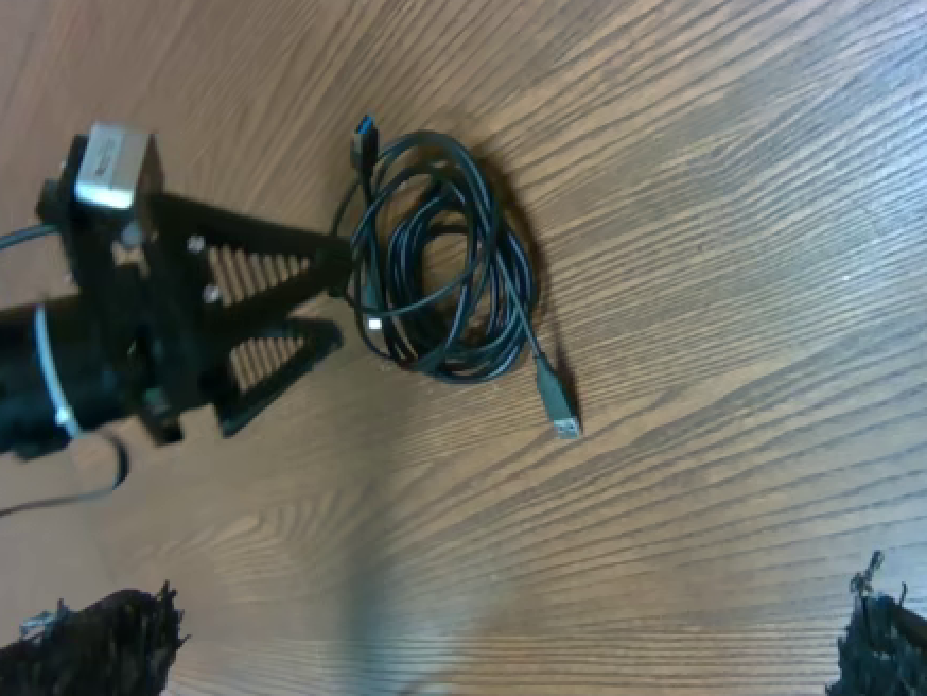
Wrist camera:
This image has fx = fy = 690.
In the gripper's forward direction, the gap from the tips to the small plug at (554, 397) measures 24.6 centimetres.
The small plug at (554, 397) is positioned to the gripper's right.
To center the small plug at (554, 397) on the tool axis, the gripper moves 1.9 centimetres to the right and 8.6 centimetres down.
